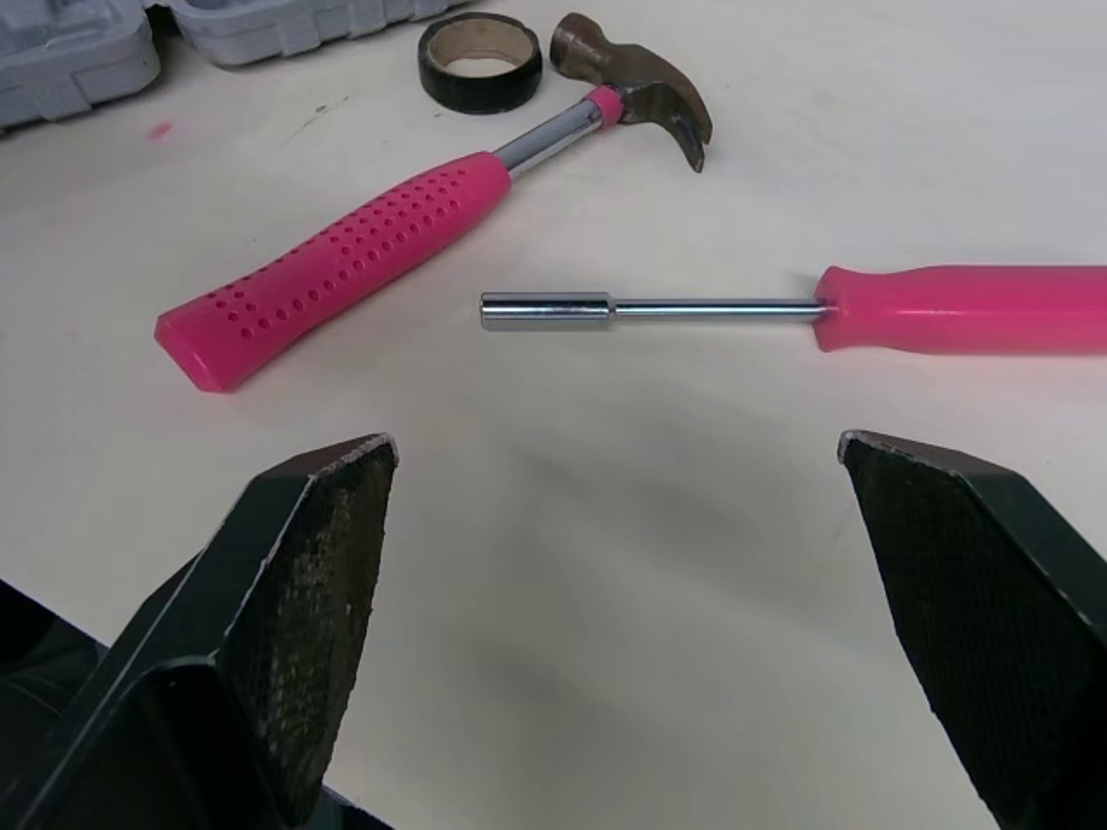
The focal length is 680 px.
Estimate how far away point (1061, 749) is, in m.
0.06
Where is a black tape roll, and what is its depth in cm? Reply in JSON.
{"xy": [478, 35], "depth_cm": 23.1}
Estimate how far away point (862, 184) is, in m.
0.21
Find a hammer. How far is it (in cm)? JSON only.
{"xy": [232, 329], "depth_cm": 15.7}
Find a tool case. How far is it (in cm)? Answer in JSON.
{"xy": [75, 56], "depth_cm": 19.9}
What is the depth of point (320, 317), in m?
0.17
